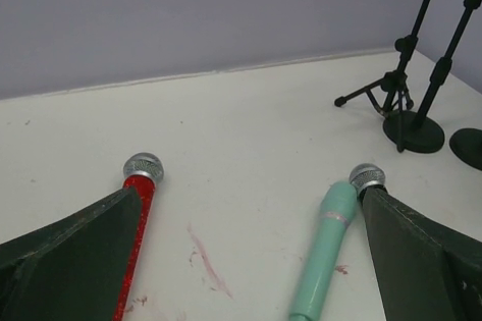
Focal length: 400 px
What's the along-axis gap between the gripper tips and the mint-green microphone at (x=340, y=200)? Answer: 7.7 inches
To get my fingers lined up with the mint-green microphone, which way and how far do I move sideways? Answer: Right by 3.9 inches
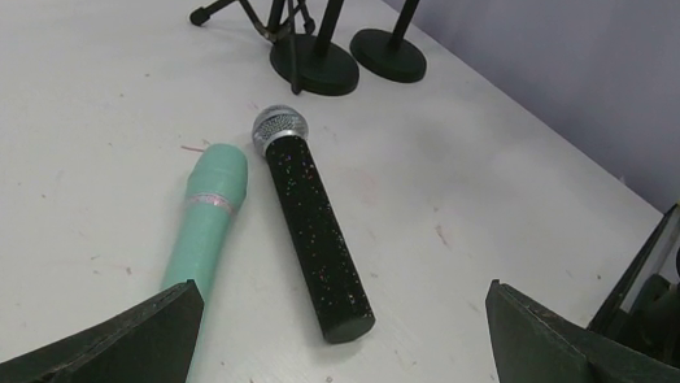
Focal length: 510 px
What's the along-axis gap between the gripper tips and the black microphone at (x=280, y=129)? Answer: 10.8 inches
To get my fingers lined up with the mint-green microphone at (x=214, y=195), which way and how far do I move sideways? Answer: Left by 4.1 inches
